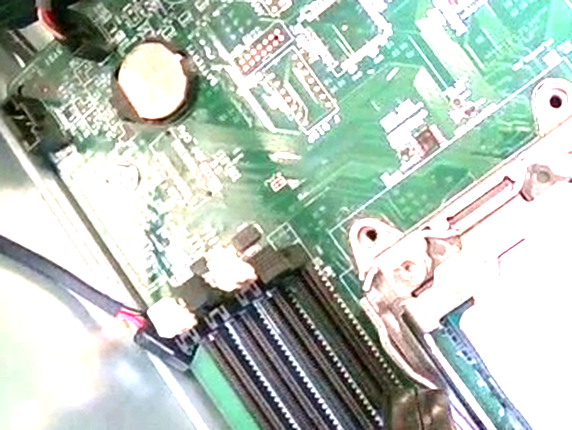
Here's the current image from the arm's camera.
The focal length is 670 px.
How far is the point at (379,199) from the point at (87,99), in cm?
8.6 cm
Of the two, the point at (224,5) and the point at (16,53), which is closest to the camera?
the point at (224,5)
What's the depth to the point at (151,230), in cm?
18.8 cm
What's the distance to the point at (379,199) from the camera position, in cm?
16.6 cm
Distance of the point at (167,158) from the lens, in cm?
18.5 cm
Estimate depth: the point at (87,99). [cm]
19.2 cm
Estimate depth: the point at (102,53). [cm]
18.8 cm
